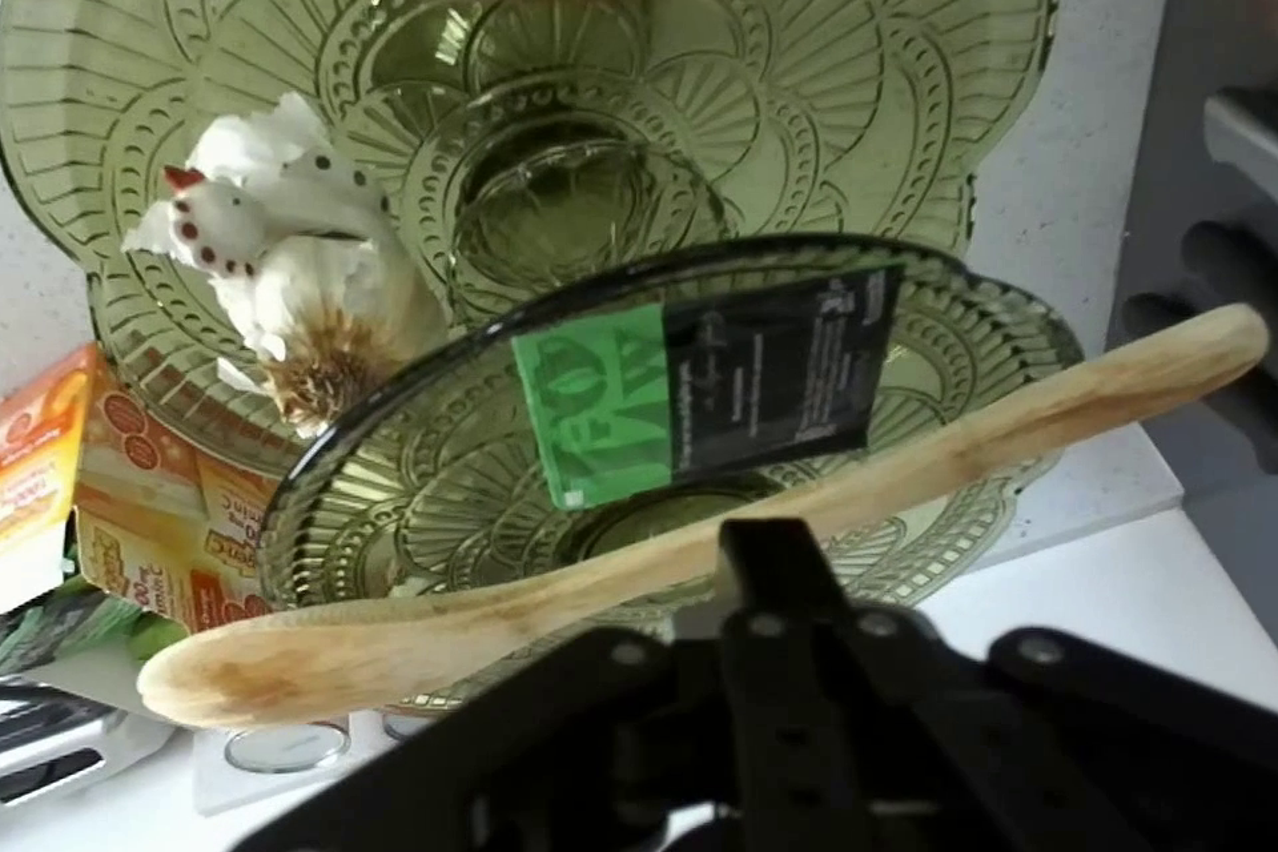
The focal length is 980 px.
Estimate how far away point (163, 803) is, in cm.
69.5
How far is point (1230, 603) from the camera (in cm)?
54.4
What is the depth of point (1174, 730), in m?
0.105
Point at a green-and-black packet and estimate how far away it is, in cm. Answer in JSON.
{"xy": [707, 388], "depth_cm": 20.2}
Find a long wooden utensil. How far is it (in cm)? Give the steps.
Pixel: (642, 570)
Endpoints: (157, 713), (1257, 362)
Size in pixels = √((1257 − 157)² + (713 − 362)²) = 1155 px
Actual size ≈ 29.1 cm
Depth = focal length × actual size ÷ size in pixels = 980 × 29.1 ÷ 1155 = 24.7 cm
